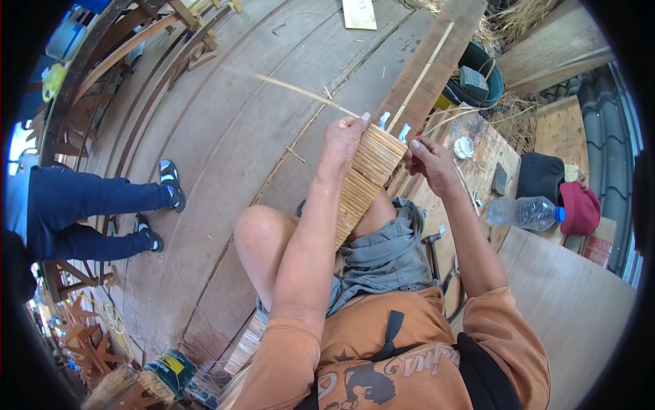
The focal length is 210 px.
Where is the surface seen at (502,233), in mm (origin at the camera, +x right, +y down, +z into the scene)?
(551, 99, 492)

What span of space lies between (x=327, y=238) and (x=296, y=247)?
0.148 ft

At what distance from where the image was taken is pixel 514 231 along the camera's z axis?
1.509 feet

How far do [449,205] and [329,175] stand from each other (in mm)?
216

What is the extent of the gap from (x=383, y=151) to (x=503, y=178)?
0.474m

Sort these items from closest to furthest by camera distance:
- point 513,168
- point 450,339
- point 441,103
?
point 450,339
point 513,168
point 441,103

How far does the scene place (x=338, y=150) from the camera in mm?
301

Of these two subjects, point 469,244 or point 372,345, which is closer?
point 372,345

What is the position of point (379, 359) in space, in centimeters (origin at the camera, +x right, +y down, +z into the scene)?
(7.2, 22.3, 23.0)

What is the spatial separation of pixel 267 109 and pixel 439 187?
30.22 inches

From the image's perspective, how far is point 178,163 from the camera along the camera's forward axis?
32.75 inches

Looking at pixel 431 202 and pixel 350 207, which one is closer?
pixel 350 207

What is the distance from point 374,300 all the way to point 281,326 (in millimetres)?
174

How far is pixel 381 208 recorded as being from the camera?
0.381 metres

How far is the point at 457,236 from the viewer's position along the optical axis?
318mm

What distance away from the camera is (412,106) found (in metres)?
0.305

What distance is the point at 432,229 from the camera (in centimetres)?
51.4

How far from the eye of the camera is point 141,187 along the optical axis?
0.597 m

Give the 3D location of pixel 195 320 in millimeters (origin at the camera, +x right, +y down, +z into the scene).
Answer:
(-724, 641, 835)

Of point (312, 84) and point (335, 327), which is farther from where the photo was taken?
point (312, 84)

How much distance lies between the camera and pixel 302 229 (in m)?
0.291

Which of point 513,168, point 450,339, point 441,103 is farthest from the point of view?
point 441,103

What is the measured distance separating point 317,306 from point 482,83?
0.769 m
